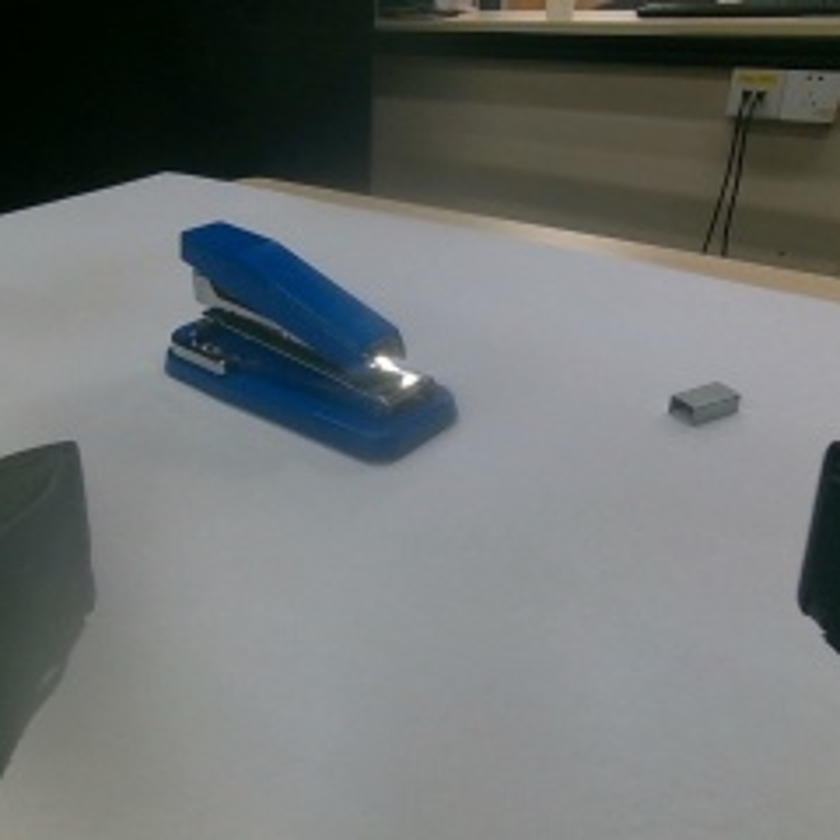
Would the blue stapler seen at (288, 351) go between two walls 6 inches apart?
yes

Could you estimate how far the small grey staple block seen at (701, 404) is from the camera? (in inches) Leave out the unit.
11.2

